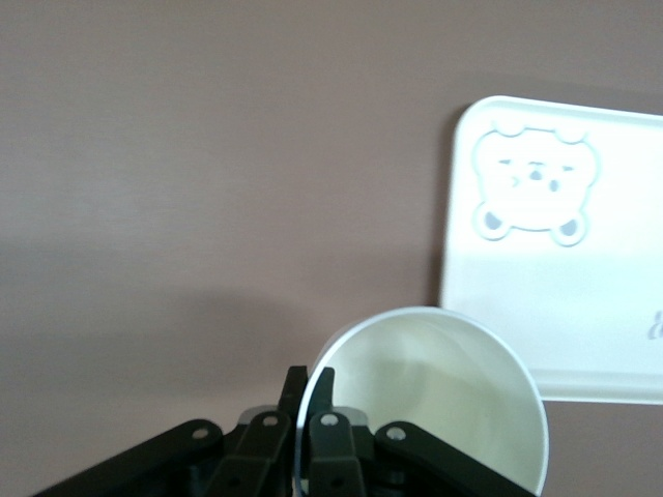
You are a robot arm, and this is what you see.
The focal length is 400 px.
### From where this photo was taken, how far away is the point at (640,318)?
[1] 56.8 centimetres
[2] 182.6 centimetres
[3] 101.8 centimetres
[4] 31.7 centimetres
4

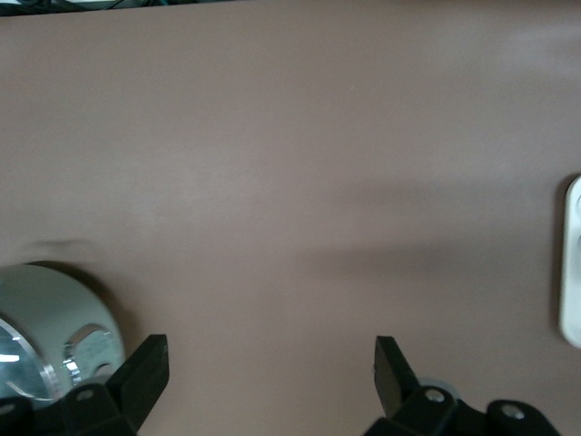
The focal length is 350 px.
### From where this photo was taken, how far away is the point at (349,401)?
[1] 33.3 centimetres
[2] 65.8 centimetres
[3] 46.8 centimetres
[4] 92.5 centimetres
3

